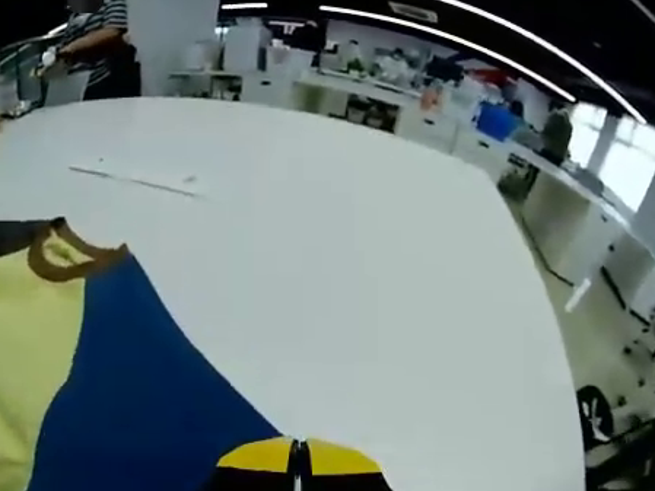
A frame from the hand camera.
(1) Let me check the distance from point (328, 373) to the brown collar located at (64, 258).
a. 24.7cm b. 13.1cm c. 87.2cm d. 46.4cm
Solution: a
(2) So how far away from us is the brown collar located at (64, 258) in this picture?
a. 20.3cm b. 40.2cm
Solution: a
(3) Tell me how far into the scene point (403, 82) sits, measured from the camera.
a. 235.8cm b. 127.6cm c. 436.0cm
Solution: c
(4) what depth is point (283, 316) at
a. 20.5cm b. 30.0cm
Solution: a
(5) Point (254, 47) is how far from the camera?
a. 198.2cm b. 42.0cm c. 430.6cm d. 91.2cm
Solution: a
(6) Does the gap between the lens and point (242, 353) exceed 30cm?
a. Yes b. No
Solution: b
